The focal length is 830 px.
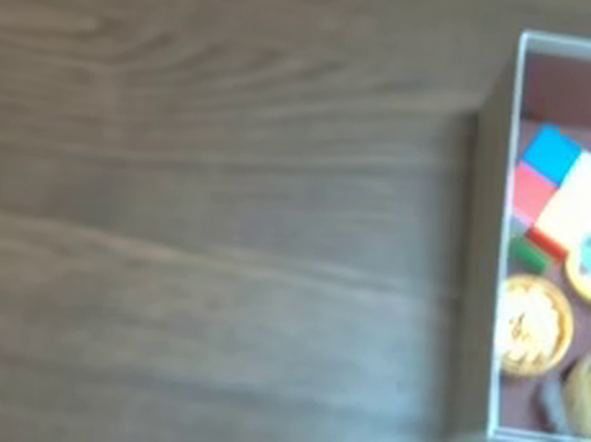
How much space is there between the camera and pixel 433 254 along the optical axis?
1.482 feet

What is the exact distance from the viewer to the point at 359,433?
0.42m

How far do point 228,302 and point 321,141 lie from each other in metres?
0.10

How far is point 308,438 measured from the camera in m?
0.42

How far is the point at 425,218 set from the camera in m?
0.46

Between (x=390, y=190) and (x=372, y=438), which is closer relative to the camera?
(x=372, y=438)

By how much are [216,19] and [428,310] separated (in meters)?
0.20

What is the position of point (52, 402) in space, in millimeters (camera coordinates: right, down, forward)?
(-120, 91, 427)

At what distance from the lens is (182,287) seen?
1.459ft

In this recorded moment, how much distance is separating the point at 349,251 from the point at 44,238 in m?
0.16

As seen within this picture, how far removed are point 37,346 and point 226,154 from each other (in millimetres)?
140

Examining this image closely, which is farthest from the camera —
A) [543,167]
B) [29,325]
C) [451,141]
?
[451,141]

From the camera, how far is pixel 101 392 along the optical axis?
0.43 metres

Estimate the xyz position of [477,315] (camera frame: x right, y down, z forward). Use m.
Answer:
(0.089, 0.046, 0.396)

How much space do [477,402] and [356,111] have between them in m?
0.19

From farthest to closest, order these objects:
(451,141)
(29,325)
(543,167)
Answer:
(451,141) > (29,325) > (543,167)

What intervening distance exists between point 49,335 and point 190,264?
0.08m

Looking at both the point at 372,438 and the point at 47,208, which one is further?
the point at 47,208

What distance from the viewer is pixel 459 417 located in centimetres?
40.8

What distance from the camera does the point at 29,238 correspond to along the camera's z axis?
452 millimetres

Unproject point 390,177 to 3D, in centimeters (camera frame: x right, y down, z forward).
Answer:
(5.4, -2.4, 46.4)

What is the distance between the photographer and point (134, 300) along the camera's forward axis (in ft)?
1.45
